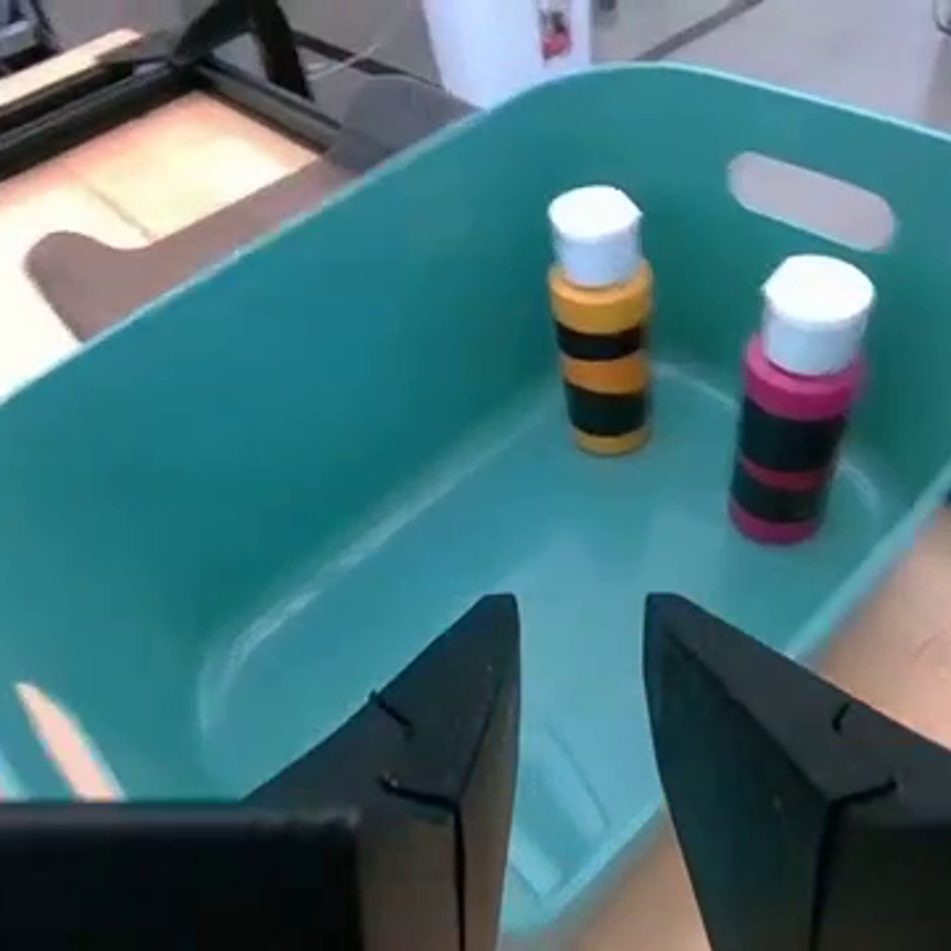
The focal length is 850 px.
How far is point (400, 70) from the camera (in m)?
2.555
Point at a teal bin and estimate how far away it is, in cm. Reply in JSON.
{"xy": [236, 505], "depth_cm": 28.1}
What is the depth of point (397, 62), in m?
2.593
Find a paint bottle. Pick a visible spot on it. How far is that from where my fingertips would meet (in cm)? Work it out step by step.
Where the fingertips would meet: at (580, 626), depth ≈ 10.9 cm
Paint bottle: at (804, 368), depth ≈ 23.8 cm
Ahead = object depth − fingertip depth = 23.8 − 10.9 = 12.9 cm
Right of the fingertips ≈ 7.5 cm
Down from the fingertips ≈ -5.0 cm
Straight-line distance = √(ahead² + right² + down²) = √(12.9² + 7.5² + (-5.0)²) = 15.7 cm
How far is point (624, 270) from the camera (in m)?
0.277
